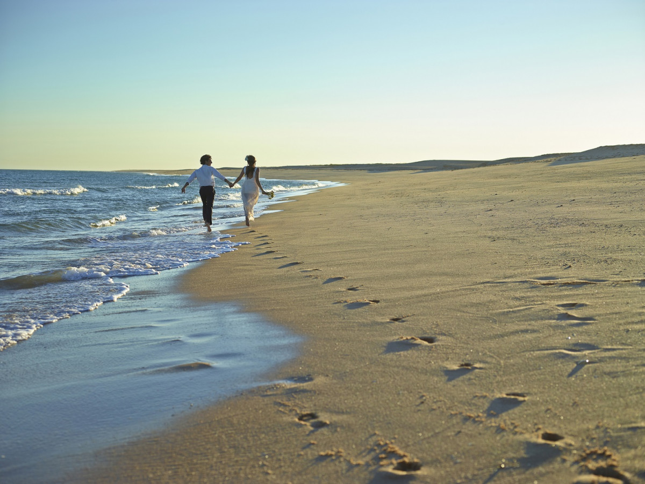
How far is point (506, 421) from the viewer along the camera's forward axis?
2072 millimetres

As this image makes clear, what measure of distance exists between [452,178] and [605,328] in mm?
19713

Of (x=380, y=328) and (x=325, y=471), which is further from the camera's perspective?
(x=380, y=328)

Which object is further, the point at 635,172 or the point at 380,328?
the point at 635,172

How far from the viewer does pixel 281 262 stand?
20.1ft

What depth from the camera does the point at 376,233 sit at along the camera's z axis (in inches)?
302

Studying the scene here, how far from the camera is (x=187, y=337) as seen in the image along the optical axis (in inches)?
138

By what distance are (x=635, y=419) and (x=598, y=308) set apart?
4.72 feet

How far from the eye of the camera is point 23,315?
431 cm

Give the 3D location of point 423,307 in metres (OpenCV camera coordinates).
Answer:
(0.74, 0.48, 3.72)

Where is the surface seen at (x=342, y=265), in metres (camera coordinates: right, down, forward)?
(0.22, 0.26, 5.52)

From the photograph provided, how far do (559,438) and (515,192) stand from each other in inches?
432

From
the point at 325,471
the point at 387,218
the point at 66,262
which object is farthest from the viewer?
the point at 387,218

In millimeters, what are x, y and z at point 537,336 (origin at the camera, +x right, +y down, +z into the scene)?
(1240, 546, 2941)

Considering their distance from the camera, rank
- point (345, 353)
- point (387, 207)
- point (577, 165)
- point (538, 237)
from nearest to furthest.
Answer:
point (345, 353)
point (538, 237)
point (387, 207)
point (577, 165)

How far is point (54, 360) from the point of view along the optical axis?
3213 mm

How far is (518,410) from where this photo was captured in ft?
7.06

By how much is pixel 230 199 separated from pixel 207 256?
16.7 m

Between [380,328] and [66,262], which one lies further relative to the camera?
[66,262]

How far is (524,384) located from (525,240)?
3.77 metres

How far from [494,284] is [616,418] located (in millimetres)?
2147

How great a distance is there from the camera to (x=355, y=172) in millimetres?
62875

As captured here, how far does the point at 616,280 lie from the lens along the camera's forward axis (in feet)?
12.6
